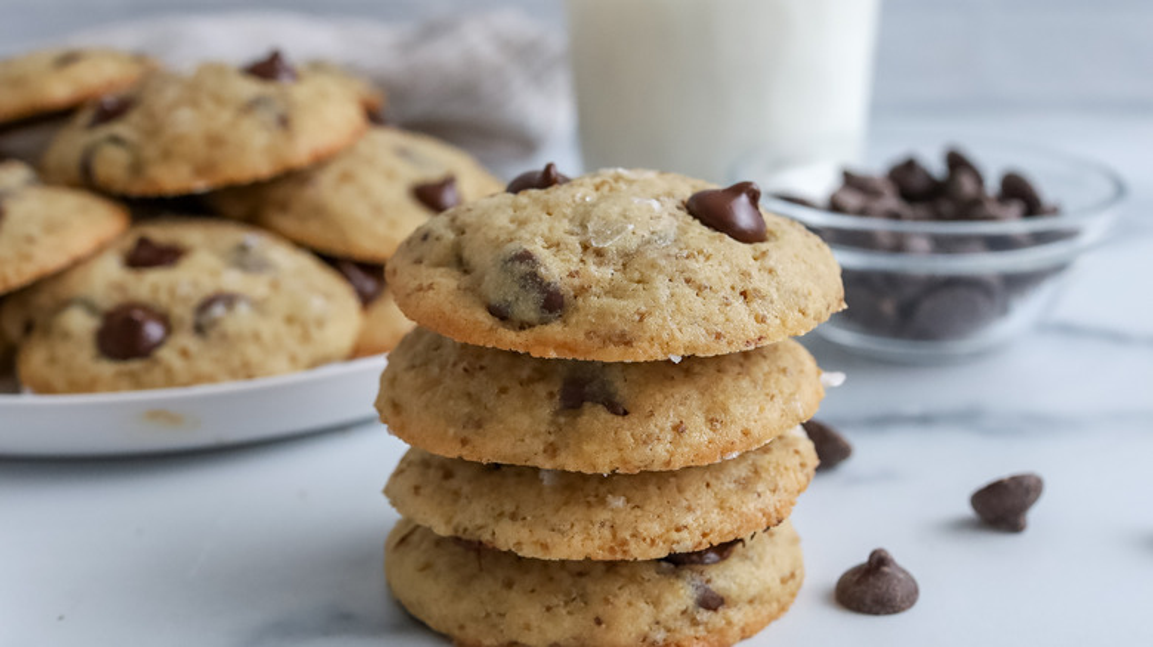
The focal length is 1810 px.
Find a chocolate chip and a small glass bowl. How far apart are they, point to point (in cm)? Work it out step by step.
Chocolate chip: at (704, 554), depth ≈ 26.4 cm
Small glass bowl: at (957, 256), depth ≈ 35.6 cm
Gap across the image ≈ 7.3 cm
Depth gap = 35.6 − 26.4 = 9.2 cm
Distance = √(gap across the image² + depth gap²) = √(7.3² + 9.2²) = 11.7 cm
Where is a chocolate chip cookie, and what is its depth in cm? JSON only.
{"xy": [618, 272], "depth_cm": 25.1}
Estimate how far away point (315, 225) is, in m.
0.349
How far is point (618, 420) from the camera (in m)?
0.251
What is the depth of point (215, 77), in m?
0.360
